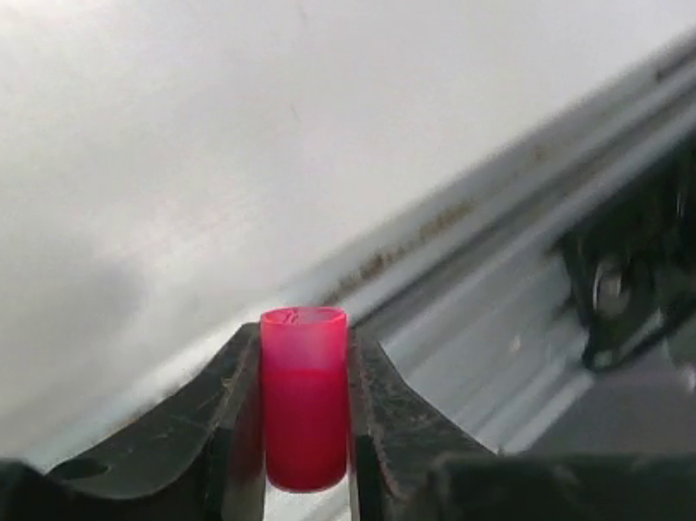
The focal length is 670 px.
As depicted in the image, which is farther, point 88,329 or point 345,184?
point 345,184

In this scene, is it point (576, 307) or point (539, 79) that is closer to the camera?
point (539, 79)

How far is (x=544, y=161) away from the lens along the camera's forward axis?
1.029ft

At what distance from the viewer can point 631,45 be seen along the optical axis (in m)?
0.334

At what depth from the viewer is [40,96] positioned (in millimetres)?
175

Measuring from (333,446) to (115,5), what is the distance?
15.2 centimetres

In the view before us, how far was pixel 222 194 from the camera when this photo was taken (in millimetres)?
209

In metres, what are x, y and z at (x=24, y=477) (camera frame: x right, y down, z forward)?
(-0.017, 0.011, 0.034)

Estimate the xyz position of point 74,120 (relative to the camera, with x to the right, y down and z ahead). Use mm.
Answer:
(-74, -38, 181)

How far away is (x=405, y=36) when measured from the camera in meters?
0.246

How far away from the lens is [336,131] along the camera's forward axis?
23.2 cm

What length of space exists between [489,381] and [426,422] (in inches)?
8.24

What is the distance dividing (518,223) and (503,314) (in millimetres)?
43

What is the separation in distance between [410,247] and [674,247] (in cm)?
16.1

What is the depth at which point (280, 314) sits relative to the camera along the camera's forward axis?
5.11 inches

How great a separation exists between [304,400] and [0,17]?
12.9 cm

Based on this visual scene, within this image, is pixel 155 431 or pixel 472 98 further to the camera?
pixel 472 98

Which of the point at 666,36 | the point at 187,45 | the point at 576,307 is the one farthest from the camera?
the point at 666,36

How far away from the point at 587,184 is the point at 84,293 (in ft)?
0.790

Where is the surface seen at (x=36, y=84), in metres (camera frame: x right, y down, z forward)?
(-0.082, -0.046, 0.175)

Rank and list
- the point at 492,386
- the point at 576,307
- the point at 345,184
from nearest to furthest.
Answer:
the point at 345,184, the point at 492,386, the point at 576,307

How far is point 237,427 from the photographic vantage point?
0.091m

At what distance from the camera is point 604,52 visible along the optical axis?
1.053 feet
